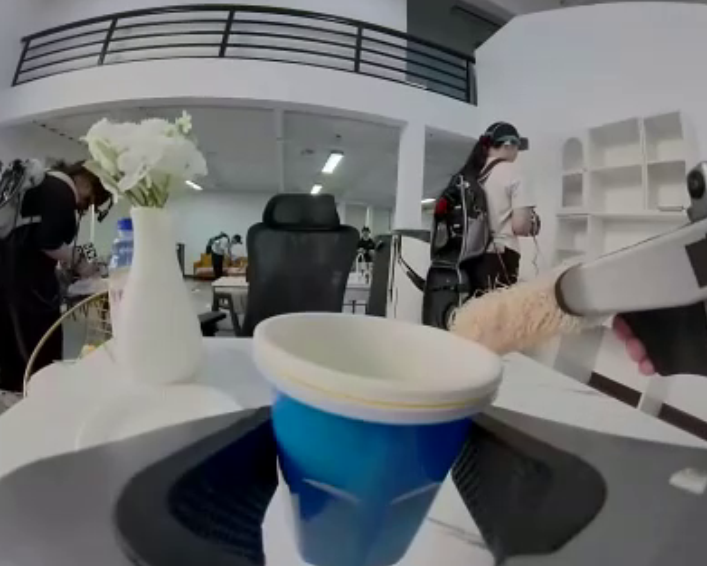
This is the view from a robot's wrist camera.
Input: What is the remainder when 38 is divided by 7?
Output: 3
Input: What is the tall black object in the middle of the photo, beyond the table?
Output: An office chair
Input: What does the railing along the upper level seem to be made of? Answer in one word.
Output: Metal
Input: What's the depth to the point at (228,214) (cm)? Leave out the unit.
Output: 570.3
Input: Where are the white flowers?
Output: The white flowers are in the white vase on the left.
Input: What's the 3D distance the point at (525,315) to the blue paper cup located at (367,442) (cm)? Leave out the unit.
Output: 11.2
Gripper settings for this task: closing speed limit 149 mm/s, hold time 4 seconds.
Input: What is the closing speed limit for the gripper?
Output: 149 mm/s
